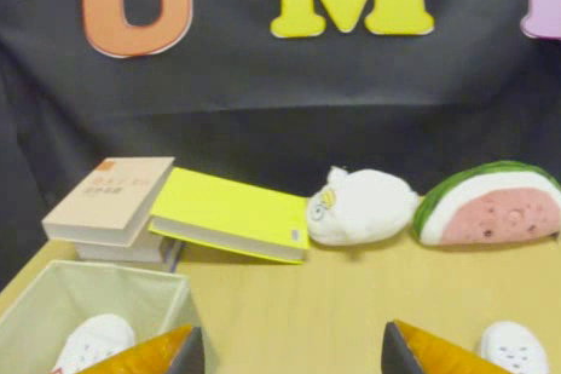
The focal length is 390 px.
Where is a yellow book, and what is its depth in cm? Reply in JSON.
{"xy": [215, 212], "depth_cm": 62.4}
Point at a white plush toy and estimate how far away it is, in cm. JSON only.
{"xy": [365, 202], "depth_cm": 63.5}
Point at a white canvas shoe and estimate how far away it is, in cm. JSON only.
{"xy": [510, 347], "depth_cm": 34.4}
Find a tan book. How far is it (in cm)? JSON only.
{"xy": [102, 212], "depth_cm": 57.4}
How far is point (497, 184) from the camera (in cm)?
58.7
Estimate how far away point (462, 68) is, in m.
0.795
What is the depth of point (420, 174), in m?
0.901
